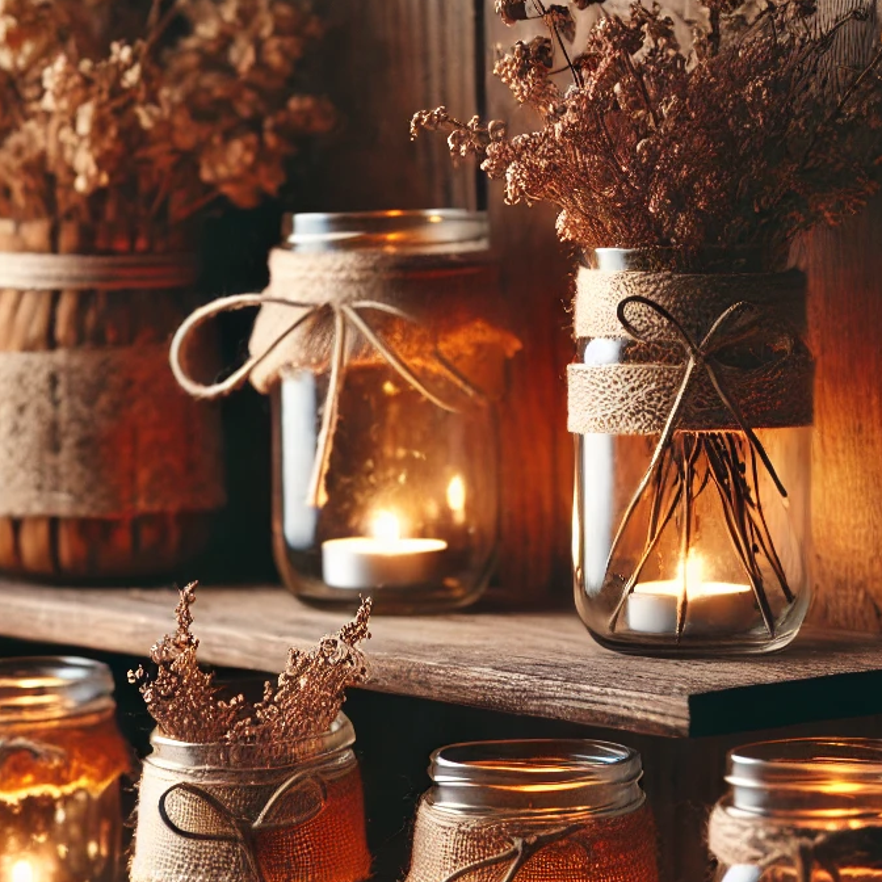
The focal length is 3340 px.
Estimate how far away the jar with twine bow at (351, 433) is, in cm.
106.6
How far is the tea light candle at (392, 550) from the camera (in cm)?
106.1
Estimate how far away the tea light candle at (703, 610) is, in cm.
95.9
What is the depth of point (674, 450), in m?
0.960
